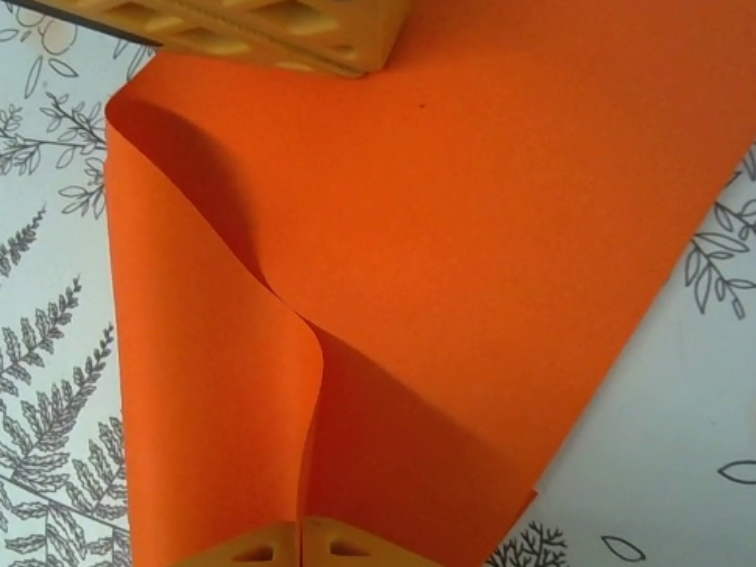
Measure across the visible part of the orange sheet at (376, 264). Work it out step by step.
Physical size ≈ 9.2 cm
Edges: (114, 268), (673, 260)
Apparent size = √((673 - 114)² + (268 - 260)²) = 559 px
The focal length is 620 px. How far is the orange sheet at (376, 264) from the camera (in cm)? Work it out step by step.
Depth = focal length × physical size / apparent size = 620 × 9.2 / 559 = 10.2 cm
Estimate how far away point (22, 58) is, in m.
0.133
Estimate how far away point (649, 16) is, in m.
0.091
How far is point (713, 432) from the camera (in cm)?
8.5
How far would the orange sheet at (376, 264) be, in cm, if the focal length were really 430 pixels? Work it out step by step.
Depth = focal length × physical size / apparent size = 430 × 9.2 / 559 = 7.1 cm
